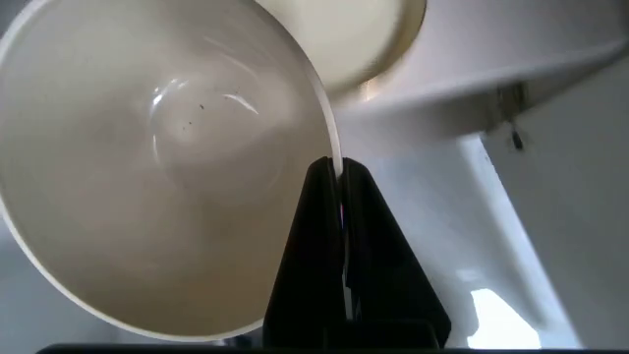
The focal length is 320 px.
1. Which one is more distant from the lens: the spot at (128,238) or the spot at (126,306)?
The spot at (128,238)
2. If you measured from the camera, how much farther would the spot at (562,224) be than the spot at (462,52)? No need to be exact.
140 mm
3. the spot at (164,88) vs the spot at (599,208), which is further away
The spot at (599,208)
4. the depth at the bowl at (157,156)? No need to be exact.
206 mm
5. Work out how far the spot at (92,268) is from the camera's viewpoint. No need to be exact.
167 mm
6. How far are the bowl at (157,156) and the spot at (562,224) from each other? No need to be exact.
413 mm
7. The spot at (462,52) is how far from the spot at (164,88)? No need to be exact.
195 mm
